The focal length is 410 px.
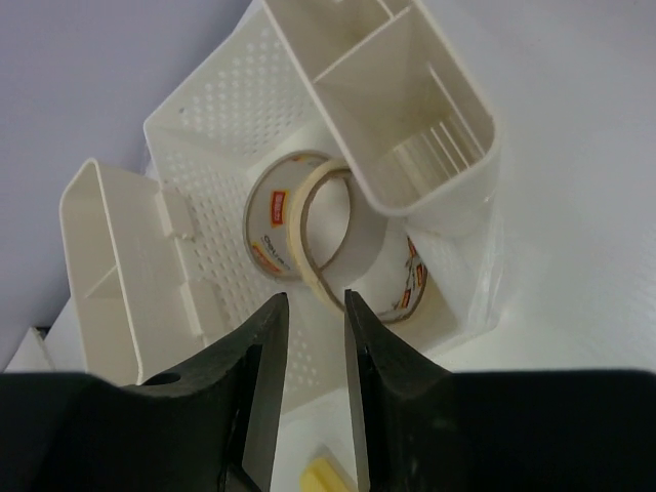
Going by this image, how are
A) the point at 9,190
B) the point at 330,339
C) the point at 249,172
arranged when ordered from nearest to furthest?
the point at 330,339
the point at 249,172
the point at 9,190

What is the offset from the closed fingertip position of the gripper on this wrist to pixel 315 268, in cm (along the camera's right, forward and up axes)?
(-0.3, 7.2, 0.9)

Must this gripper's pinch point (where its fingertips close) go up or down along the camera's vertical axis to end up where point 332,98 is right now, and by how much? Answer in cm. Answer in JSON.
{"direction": "up", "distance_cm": 7.6}

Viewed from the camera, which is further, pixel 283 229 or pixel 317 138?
pixel 317 138

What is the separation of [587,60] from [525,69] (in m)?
0.03

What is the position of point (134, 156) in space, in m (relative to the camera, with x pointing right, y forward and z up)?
(-0.202, 0.416, 0.096)

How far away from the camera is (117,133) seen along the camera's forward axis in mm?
390

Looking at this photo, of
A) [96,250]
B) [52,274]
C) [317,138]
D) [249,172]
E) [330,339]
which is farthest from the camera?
[52,274]

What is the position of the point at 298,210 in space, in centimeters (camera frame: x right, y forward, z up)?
(-1.6, 21.3, 2.0)

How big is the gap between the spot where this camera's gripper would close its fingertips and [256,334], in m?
0.05

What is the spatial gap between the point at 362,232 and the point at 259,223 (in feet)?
0.25

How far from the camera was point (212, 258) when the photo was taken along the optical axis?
0.780ft

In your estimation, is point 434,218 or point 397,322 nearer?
point 434,218

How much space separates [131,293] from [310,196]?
0.321 ft

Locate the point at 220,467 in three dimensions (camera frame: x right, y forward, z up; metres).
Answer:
(-0.018, 0.065, -0.035)

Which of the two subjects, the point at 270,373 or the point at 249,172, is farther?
the point at 249,172

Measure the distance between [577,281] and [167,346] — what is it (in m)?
0.21

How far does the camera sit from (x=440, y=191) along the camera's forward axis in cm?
11.9

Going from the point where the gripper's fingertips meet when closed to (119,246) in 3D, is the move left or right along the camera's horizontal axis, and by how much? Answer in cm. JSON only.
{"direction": "left", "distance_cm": 9.4}

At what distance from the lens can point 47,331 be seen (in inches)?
18.87

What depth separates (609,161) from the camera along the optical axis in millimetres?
213

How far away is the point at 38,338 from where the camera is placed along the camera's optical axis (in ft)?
1.50

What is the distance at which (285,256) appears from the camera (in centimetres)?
27.6

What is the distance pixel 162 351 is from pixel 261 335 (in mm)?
101

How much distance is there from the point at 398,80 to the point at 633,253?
0.489ft

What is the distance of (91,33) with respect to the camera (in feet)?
1.07

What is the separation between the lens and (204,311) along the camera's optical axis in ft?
0.68
